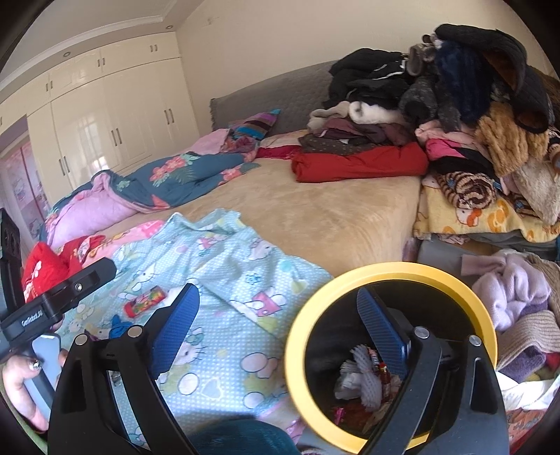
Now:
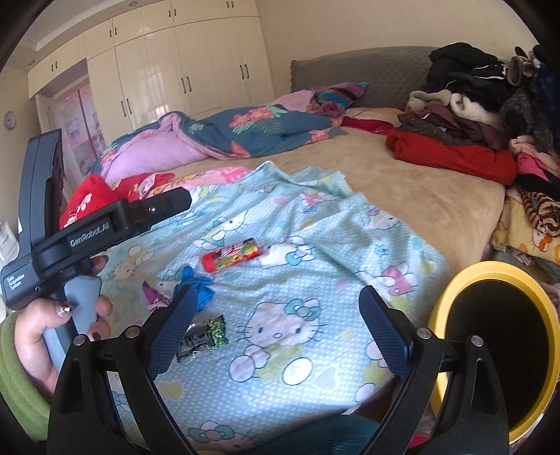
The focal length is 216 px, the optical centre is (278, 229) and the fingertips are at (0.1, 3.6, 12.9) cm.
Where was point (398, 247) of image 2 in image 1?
[270, 273]
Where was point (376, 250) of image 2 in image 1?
[246, 280]
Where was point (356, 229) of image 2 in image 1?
[235, 264]
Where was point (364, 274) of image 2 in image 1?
[234, 302]
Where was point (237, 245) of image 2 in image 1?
[146, 293]
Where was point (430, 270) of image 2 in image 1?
[302, 287]
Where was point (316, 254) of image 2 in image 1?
[204, 291]
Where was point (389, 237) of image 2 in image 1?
[264, 265]
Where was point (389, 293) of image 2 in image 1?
[256, 315]
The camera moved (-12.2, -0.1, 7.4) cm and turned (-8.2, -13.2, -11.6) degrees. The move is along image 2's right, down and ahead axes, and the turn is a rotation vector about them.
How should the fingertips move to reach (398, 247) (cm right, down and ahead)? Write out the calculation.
In image 1: (270, 273)
Lens distortion: too large to triangulate
Depth ≈ 28.7 cm
Right of the camera ≈ 18.0 cm
Down from the camera ≈ 2.7 cm
From the fingertips = (right, down, depth) − fingertips = (18.0, 2.7, 28.7) − (0.1, 3.6, 12.9) = (17.9, -0.9, 15.8) cm
Between the fingers? no
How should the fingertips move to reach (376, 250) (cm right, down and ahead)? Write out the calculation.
In image 1: (246, 280)
Lens distortion: too large to triangulate
Depth ≈ 28.8 cm
Right of the camera ≈ 14.1 cm
Down from the camera ≈ 3.0 cm
From the fingertips = (right, down, depth) − fingertips = (14.1, 3.0, 28.8) − (0.1, 3.6, 12.9) = (14.0, -0.6, 15.9) cm
Between the fingers? no
